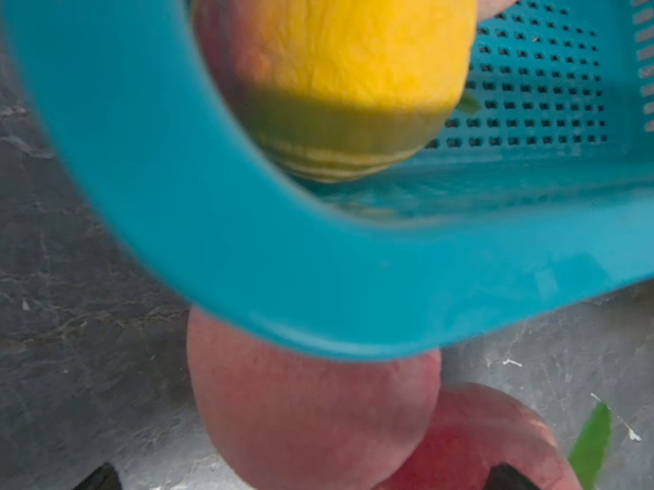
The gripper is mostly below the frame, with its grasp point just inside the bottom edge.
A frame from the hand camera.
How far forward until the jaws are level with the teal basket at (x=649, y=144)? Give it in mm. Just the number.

183

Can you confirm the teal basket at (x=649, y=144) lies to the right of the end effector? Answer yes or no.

yes

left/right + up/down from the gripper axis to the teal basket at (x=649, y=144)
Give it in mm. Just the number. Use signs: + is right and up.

221, 46

